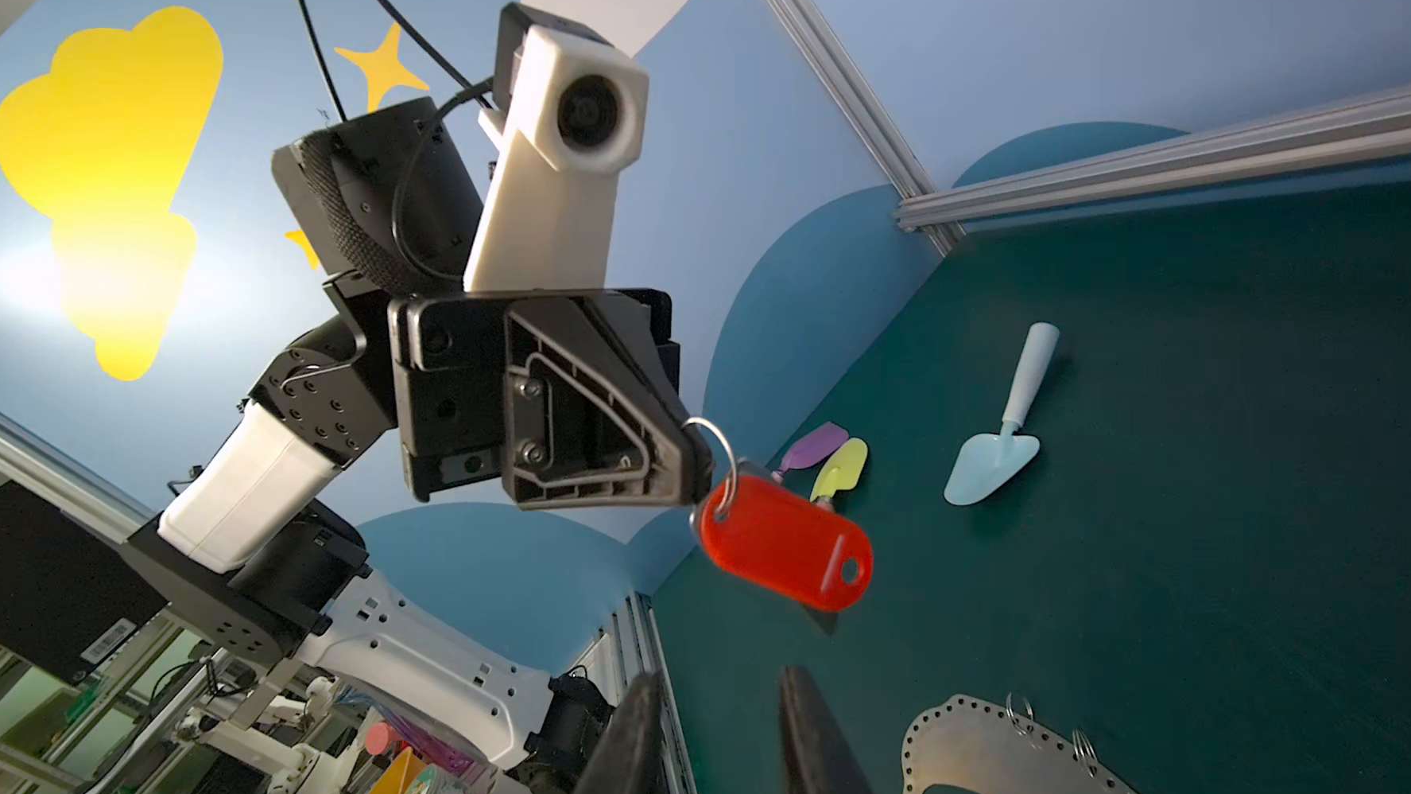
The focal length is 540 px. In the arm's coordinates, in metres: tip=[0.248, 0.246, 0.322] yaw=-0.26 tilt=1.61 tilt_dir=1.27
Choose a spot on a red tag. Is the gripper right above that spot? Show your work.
Red tag: pixel (781, 542)
Spot straight below the gripper: below the picture
Error right in the picture ≈ 0.013 m
Error up in the picture ≈ 0.039 m
Picture right, in the arm's axes = (cos(yaw), sin(yaw)) = (cos(-0.26), sin(-0.26)) = (0.966, -0.257)
Picture up, in the arm's axes = (-sin(yaw), cos(yaw)) = (0.257, 0.966)
Move = error right × picture right + error up × picture up = 0.013 × (0.966, -0.257) + 0.039 × (0.257, 0.966) = (0.023, 0.034) m
Goal = tip + move = (0.248, 0.246) + (0.023, 0.034) = (0.271, 0.280) m
Distance to move = √(0.023² + 0.034²) = 0.041 m
Lined up (within 0.02 m)? 0.041 ≥ 0.02, so no
